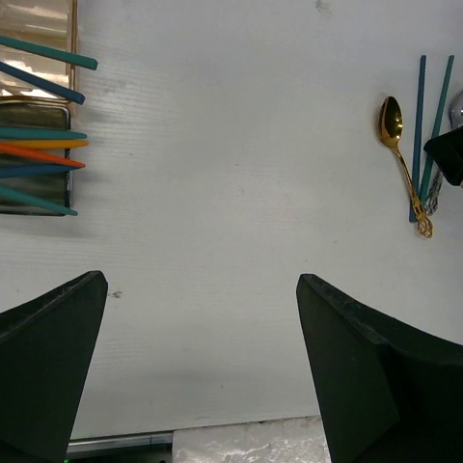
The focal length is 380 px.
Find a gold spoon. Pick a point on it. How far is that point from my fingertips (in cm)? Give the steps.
Where the fingertips would meet: at (201, 280), depth ≈ 14.9 cm
Gold spoon: at (391, 121), depth ≈ 39.4 cm
Forward = object depth - fingertip depth = 39.4 - 14.9 = 24.5 cm
Right of the fingertips ≈ 19.1 cm
Down from the fingertips ≈ -13.9 cm
Distance = sqrt(forward^2 + right^2 + down^2) = sqrt(24.5^2 + 19.1^2 + (-13.9)^2) = 34.0 cm
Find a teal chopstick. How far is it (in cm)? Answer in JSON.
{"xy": [52, 53], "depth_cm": 27.1}
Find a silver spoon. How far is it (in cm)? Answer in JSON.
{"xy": [462, 110], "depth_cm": 41.9}
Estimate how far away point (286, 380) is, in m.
0.400
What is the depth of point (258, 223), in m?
0.380
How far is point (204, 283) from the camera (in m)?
0.370
